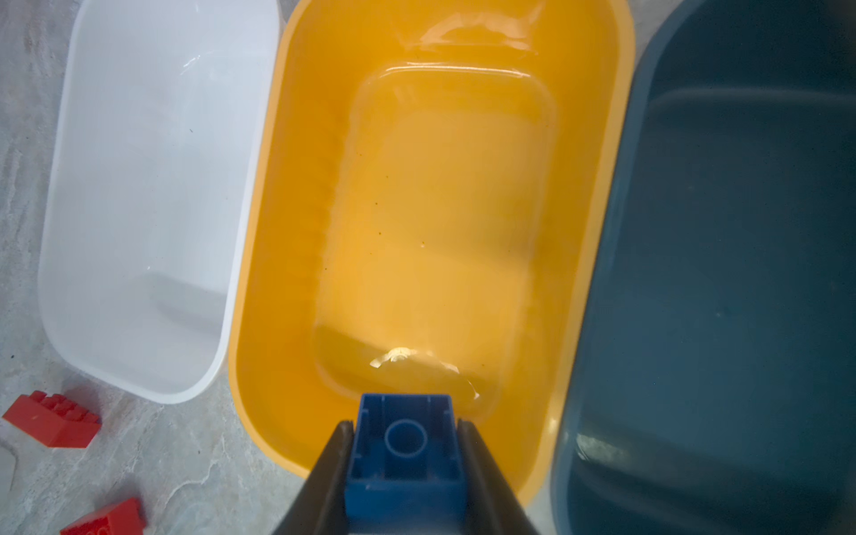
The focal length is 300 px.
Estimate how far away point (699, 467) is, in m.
0.159
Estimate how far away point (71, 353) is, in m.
0.197
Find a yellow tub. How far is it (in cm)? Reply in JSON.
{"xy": [447, 110], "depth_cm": 19.6}
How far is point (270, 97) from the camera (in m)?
0.156
